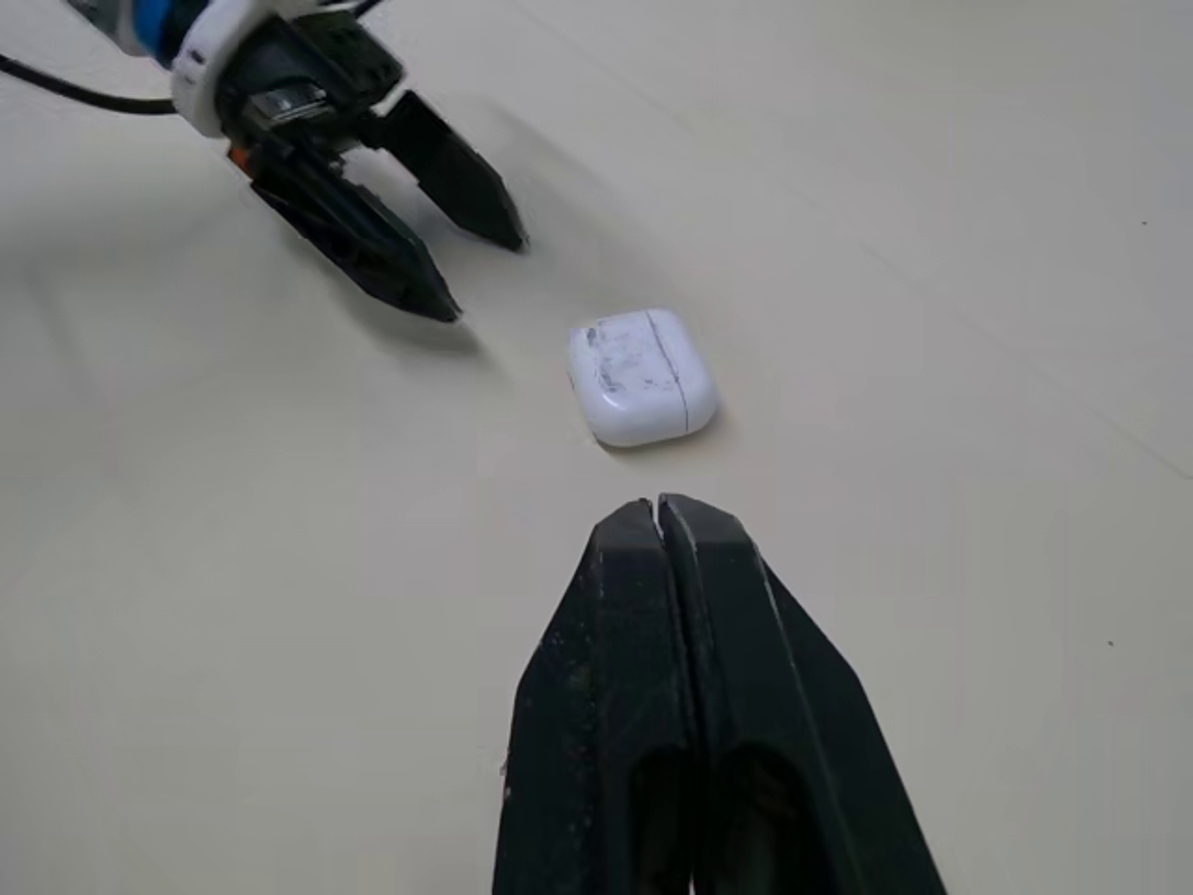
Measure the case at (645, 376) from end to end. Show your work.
Actual size: about 4.4 cm
Edge pixels: (579, 401), (700, 356)
Size in pixels = sqrt((700 - 579)^2 + (401 - 356)^2) = 129 px
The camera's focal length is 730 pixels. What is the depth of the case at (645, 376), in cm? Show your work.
Depth = focal length * actual size / size in pixels = 730 * 4.4 / 129 = 24.9 cm
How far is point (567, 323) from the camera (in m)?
0.272
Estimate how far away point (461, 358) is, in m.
0.262
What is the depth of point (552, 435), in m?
0.241
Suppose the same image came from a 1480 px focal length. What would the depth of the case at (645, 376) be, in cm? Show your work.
Depth = focal length * actual size / size in pixels = 1480 * 4.4 / 129 = 50.5 cm
